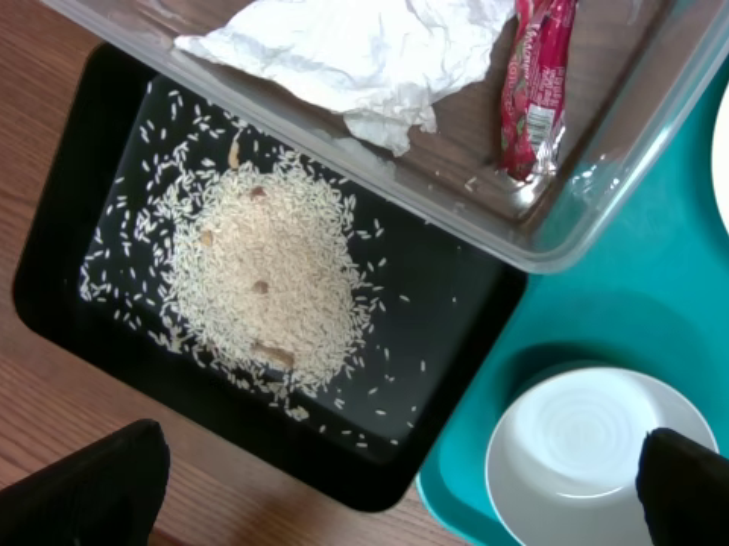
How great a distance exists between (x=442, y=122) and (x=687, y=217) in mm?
151

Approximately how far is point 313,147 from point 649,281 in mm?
206

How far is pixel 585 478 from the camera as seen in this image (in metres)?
0.298

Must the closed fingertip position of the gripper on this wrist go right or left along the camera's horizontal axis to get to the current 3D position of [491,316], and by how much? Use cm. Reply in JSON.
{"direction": "right", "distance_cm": 6.9}

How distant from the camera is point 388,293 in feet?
1.017

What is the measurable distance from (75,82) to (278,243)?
166mm

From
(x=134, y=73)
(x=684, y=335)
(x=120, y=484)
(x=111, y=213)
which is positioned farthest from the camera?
(x=111, y=213)

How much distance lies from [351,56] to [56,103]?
0.694ft

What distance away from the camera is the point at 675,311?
274 millimetres

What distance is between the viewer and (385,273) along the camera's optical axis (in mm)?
308

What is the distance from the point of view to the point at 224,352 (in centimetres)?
34.2

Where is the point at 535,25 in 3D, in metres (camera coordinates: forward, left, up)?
(0.234, -0.084, 0.122)

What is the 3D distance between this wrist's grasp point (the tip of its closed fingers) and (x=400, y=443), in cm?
24.3

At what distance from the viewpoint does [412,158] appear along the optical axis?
29.1cm

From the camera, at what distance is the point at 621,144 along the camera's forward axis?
196 mm

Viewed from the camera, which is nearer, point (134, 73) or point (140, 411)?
point (134, 73)

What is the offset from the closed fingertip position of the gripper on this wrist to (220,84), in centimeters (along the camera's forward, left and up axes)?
(13.1, 7.1, 11.8)

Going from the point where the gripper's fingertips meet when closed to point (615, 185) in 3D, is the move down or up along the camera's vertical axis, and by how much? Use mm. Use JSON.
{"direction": "up", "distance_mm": 67}

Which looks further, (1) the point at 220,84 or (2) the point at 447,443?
(2) the point at 447,443

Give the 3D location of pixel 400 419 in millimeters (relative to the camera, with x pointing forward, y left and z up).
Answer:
(322, -24, -96)

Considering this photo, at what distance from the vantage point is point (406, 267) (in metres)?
0.305

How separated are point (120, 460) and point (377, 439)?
0.262 meters

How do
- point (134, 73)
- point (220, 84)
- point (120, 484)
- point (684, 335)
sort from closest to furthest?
point (120, 484) < point (220, 84) < point (684, 335) < point (134, 73)

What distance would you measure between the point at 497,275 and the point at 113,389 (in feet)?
0.916

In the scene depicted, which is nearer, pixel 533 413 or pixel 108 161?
pixel 533 413

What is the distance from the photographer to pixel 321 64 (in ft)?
0.817

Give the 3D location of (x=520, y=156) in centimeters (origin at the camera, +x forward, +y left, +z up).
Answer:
(24.9, -8.1, 6.0)
